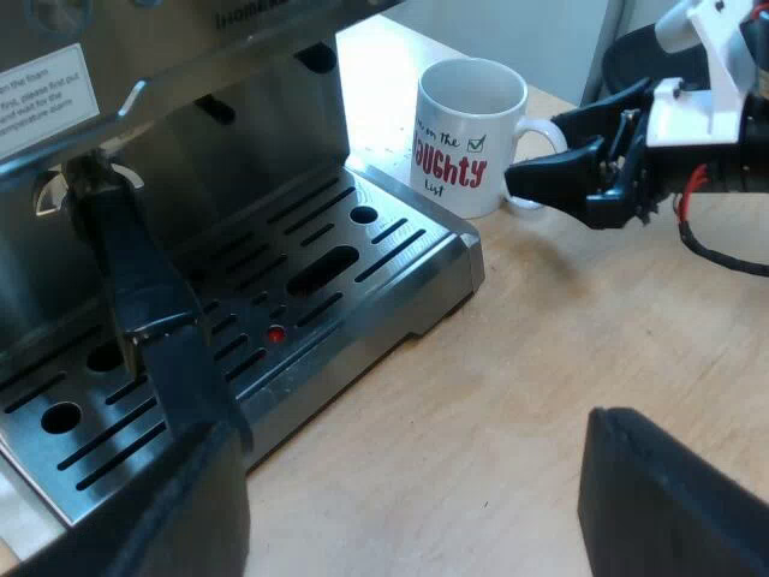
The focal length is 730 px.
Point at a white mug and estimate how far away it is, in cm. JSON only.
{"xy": [471, 123], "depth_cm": 50.6}
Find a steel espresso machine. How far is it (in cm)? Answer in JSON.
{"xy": [209, 269], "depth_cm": 44.0}
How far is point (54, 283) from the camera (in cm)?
38.6
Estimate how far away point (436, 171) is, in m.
0.550
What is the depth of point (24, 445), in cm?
35.2
